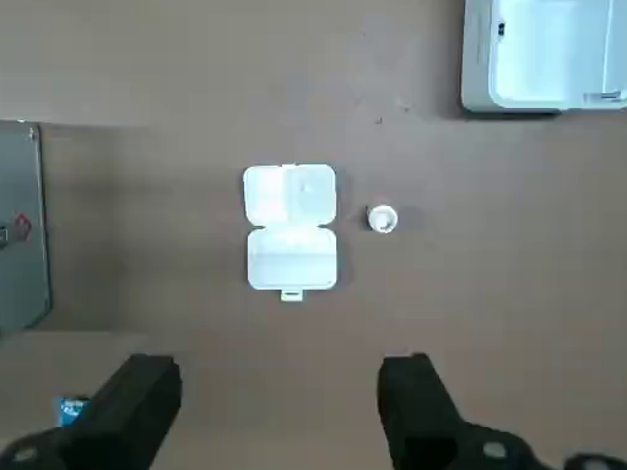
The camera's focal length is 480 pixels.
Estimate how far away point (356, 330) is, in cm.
62.2
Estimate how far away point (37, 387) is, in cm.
64.7
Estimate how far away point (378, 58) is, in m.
0.568
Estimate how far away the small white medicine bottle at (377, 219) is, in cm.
55.5
